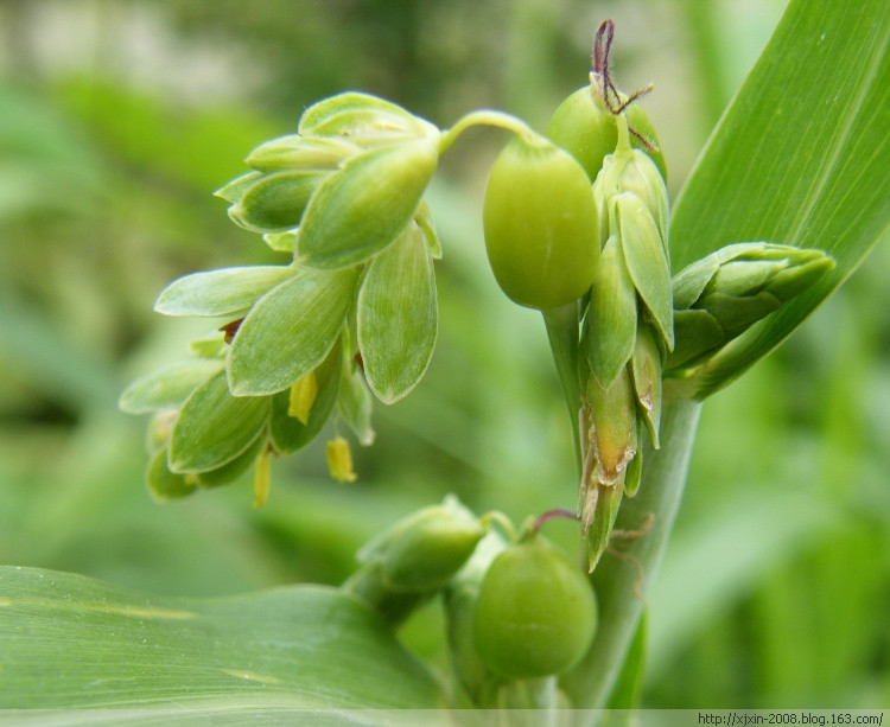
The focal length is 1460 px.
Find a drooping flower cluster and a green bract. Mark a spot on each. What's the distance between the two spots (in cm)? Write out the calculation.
Drooping flower cluster: at (303, 303), depth ≈ 8.1 cm
Green bract: at (398, 316), depth ≈ 8.1 cm
Difference across the image ≈ 0.5 cm
Depth difference = 8.1 − 8.1 = 0.0 cm
Total distance = √(difference across the image² + depth difference²) = √(0.5² + 0.0²) = 0.5 cm
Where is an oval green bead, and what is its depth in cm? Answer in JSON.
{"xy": [540, 224], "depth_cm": 7.5}
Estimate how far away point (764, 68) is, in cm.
8.9
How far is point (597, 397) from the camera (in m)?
0.078
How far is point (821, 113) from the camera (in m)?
0.088
